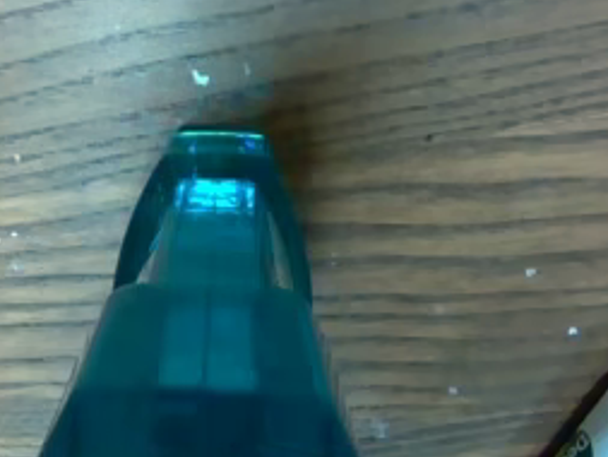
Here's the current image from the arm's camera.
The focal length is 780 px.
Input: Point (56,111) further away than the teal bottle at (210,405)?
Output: Yep.
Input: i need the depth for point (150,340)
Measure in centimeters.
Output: I'd say 8.1 centimeters.
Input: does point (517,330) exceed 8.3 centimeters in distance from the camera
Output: Yep.
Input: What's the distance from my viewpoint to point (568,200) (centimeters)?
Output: I'd say 18.8 centimeters.
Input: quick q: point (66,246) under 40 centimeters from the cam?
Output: Yep.
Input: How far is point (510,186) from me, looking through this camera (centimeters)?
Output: Around 18.7 centimeters.
